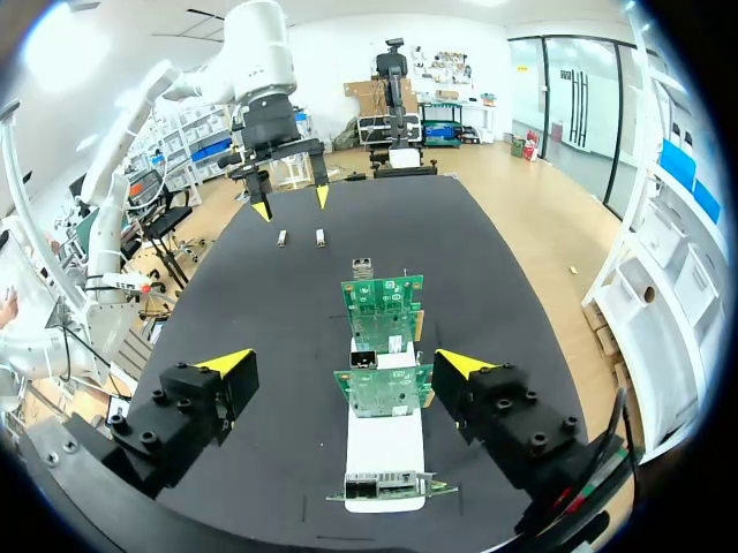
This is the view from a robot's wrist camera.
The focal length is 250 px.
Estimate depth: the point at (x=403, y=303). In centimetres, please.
20.4 cm
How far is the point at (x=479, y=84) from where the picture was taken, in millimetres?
2913 mm
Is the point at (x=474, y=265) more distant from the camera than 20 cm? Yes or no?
yes
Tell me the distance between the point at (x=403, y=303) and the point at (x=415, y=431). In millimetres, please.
142 mm
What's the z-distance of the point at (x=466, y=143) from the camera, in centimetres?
341.4 cm
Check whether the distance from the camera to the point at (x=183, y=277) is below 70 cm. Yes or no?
no
